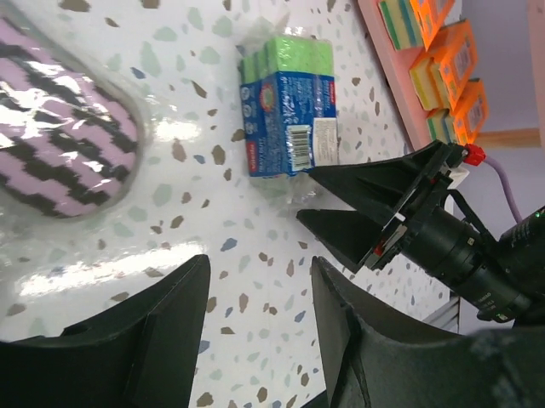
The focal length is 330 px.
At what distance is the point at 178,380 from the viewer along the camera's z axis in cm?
9.9

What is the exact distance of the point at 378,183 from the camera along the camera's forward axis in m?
0.280

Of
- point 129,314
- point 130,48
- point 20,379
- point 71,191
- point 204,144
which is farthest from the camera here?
point 204,144

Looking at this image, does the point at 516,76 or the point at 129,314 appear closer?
the point at 129,314

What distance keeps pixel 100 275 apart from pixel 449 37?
0.528 meters

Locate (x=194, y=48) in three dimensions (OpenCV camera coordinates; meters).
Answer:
(-0.073, -0.140, 0.290)

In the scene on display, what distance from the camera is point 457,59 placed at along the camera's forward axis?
46.8cm

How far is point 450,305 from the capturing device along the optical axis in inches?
28.44

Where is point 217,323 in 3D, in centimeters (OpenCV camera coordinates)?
(-6.0, 11.6, 33.0)

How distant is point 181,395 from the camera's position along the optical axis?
10.3 centimetres

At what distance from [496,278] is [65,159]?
32.3 cm

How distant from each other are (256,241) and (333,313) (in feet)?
0.855

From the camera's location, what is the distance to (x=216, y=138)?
0.313 m

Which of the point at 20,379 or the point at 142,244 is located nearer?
the point at 20,379

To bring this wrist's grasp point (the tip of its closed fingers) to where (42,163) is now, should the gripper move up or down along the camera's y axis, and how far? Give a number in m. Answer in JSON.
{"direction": "up", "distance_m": 0.048}

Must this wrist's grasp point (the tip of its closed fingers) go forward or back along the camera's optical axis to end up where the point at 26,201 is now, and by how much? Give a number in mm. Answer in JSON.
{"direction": "forward", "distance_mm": 33}

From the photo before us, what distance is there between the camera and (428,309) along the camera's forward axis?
2.155ft

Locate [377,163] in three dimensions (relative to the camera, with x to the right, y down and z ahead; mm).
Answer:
(86, -37, 287)

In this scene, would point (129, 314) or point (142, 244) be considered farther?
point (142, 244)

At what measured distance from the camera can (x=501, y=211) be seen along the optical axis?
660 millimetres

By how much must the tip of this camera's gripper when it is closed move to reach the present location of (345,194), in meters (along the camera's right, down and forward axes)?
(0.064, -0.035, 0.126)

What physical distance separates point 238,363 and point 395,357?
34.1 centimetres

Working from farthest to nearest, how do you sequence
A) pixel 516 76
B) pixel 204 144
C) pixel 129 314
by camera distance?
pixel 516 76 → pixel 204 144 → pixel 129 314

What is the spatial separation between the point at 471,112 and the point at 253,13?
382 millimetres

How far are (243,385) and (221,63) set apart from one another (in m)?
0.333

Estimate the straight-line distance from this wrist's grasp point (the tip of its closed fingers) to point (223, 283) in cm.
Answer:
19.5

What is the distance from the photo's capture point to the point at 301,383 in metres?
0.422
